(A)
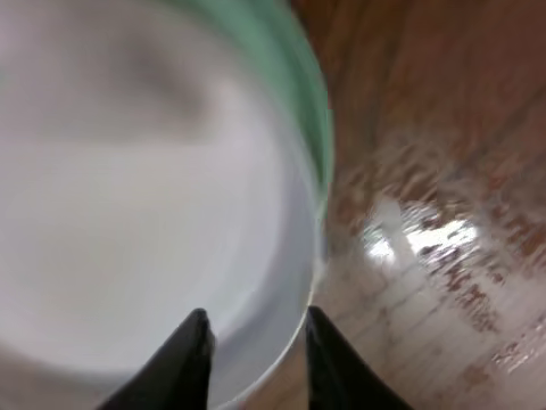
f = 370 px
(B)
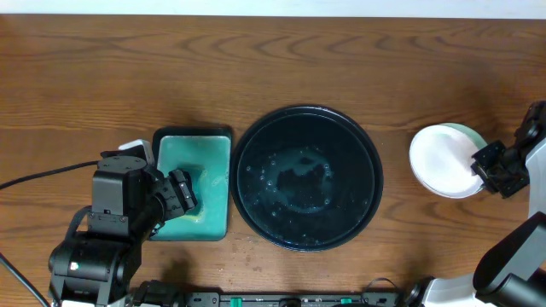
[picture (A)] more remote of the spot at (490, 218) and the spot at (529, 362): the spot at (529, 362)
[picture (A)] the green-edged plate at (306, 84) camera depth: 151 mm
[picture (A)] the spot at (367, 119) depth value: 157 mm
